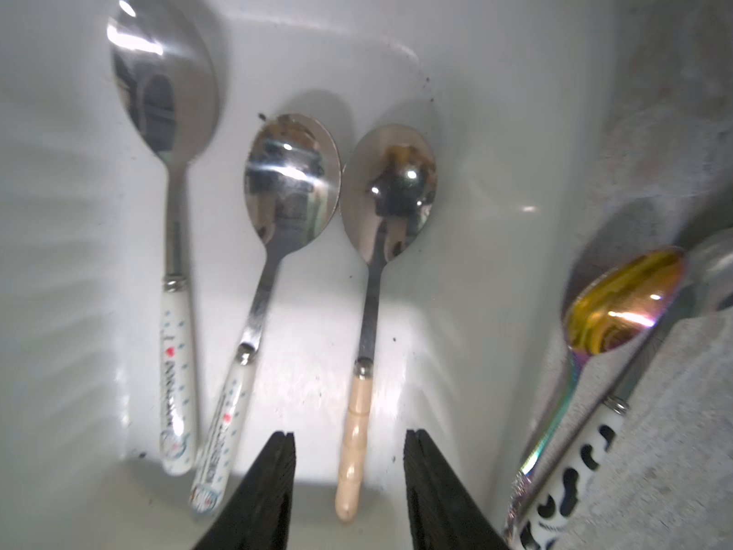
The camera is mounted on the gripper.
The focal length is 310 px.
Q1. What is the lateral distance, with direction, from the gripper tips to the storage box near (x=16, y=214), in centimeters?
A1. From here, 10.0cm left.

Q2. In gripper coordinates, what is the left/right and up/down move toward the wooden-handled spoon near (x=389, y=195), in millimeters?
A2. Move the gripper 17mm right and 60mm up.

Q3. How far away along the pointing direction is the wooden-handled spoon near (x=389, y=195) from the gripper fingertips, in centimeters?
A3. Still 5.1cm.

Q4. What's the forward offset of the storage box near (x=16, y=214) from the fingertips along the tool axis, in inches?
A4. The storage box near (x=16, y=214) is 1.1in ahead.

